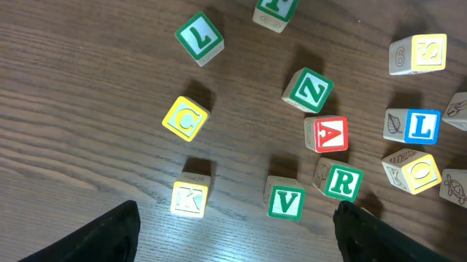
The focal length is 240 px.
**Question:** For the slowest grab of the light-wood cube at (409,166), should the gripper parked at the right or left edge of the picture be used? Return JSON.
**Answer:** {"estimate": "left"}

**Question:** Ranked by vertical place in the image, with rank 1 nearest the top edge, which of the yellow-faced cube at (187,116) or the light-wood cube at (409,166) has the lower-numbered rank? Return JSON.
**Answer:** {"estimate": "the yellow-faced cube"}

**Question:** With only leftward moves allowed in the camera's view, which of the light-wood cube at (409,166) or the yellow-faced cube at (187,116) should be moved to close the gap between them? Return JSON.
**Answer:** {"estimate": "the light-wood cube"}

